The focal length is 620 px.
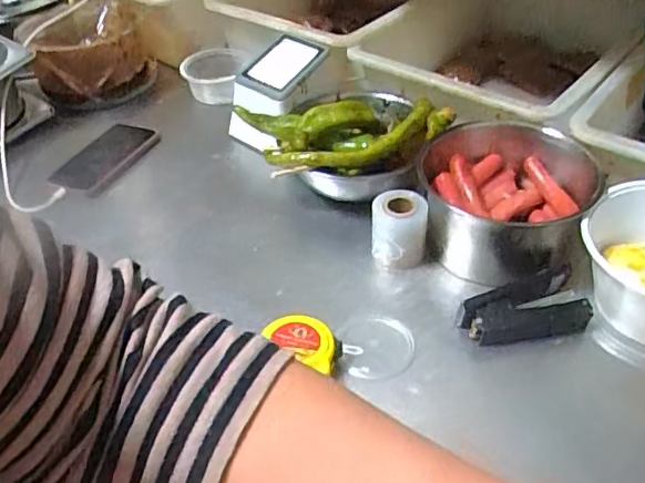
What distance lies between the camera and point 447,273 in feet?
2.08

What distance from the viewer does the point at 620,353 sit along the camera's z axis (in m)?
0.56

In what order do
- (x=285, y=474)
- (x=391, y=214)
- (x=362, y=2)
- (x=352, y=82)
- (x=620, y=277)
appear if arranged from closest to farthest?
(x=285, y=474) → (x=620, y=277) → (x=391, y=214) → (x=352, y=82) → (x=362, y=2)

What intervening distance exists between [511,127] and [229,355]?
52.3 cm

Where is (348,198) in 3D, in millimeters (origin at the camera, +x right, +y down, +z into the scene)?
(29, -48, 699)

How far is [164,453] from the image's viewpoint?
0.24 metres

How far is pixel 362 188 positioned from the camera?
0.68 metres

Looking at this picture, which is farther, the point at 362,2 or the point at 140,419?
the point at 362,2

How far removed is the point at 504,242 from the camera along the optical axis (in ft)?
1.89

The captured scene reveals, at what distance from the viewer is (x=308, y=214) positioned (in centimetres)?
71.1

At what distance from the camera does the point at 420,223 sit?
0.61 meters

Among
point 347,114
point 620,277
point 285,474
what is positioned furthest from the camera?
point 347,114

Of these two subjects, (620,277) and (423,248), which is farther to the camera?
(423,248)

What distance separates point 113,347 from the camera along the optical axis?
24.2cm

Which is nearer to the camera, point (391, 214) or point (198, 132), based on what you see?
point (391, 214)

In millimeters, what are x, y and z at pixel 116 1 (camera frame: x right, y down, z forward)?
(-300, -350, 907)

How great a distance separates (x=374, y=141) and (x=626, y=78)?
0.997 ft

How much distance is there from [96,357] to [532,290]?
44.9 centimetres

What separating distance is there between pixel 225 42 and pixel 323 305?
0.49 m

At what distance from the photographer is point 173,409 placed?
234mm

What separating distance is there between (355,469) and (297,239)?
490 millimetres

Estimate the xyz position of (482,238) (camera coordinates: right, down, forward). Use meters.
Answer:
(0.150, -0.003, 0.582)

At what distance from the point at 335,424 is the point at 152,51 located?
0.86m
